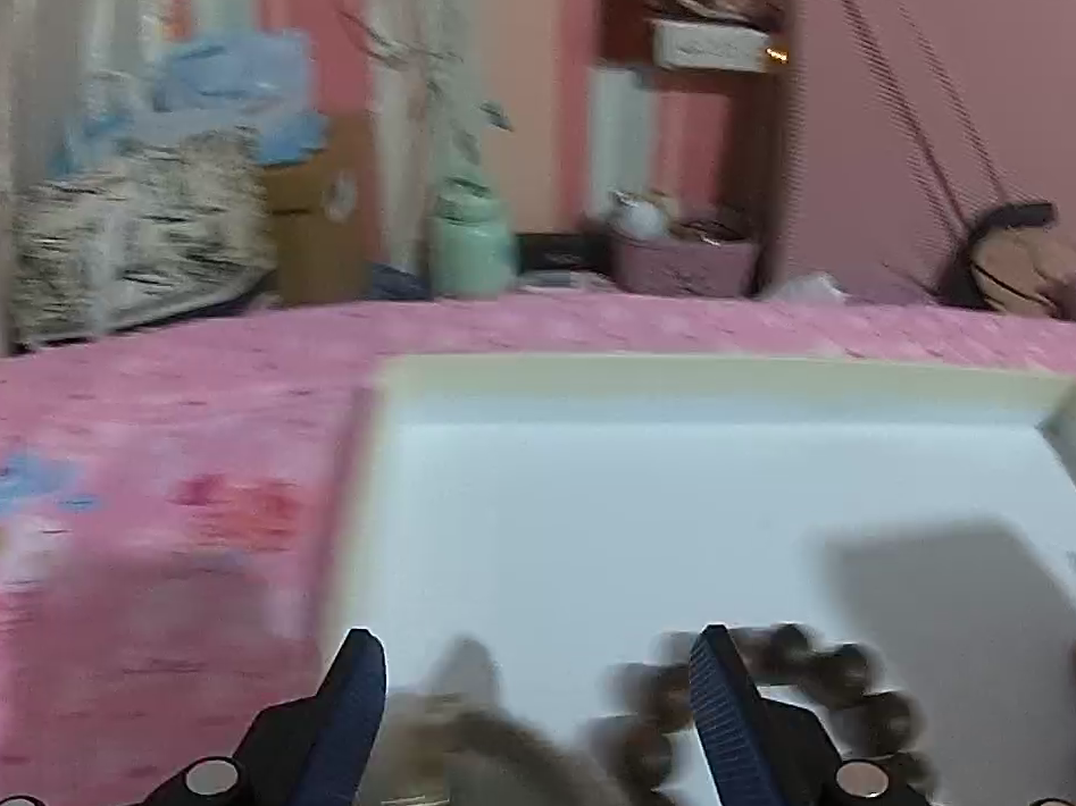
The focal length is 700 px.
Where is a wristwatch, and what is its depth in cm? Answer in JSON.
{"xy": [534, 770], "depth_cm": 16.6}
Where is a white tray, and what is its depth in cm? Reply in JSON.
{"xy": [715, 406], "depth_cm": 27.5}
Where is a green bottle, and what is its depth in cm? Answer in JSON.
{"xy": [472, 241], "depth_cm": 89.2}
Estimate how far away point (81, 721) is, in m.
0.179
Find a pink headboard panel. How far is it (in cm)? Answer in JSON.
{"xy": [1044, 133], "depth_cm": 75.1}
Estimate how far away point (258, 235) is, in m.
0.588
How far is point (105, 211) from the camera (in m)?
0.466
